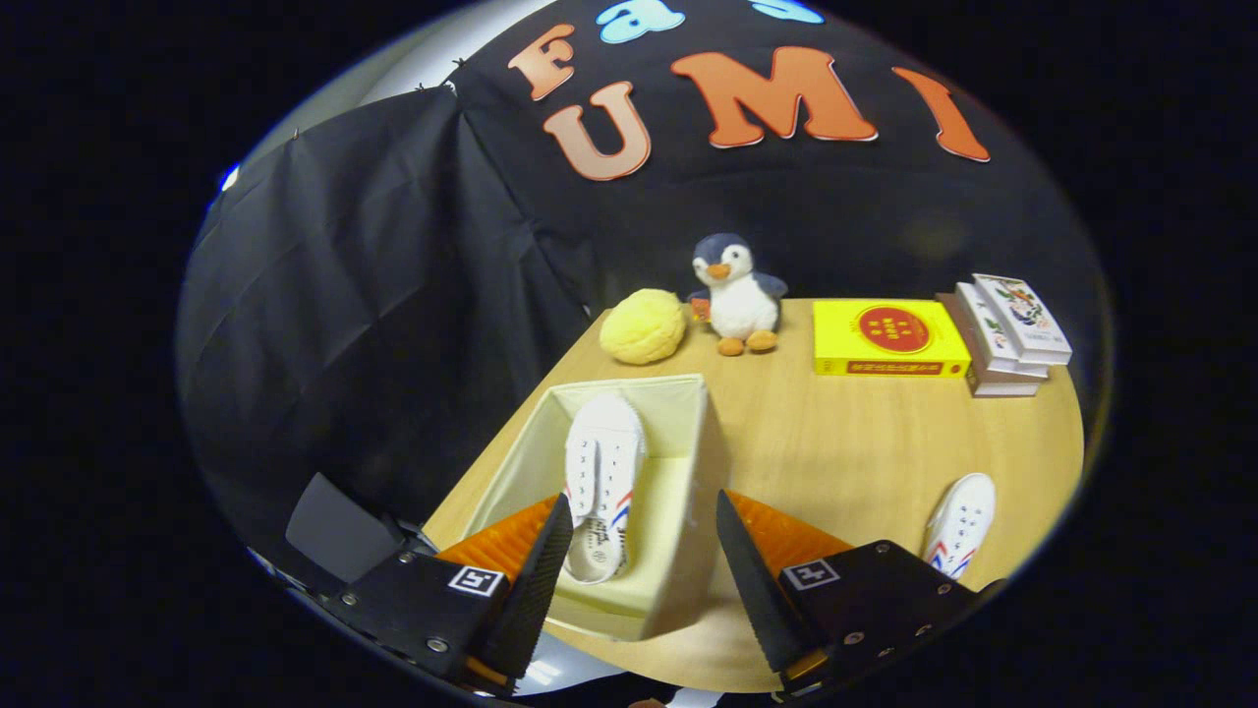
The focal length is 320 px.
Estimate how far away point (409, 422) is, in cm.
85.2
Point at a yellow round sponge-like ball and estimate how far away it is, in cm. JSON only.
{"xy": [643, 326], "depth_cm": 56.6}
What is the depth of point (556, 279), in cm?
105.9
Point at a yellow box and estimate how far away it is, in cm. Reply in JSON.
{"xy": [890, 339], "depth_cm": 39.2}
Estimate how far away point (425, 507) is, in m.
0.886
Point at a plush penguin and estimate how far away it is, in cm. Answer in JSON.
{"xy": [737, 293], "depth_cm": 51.3}
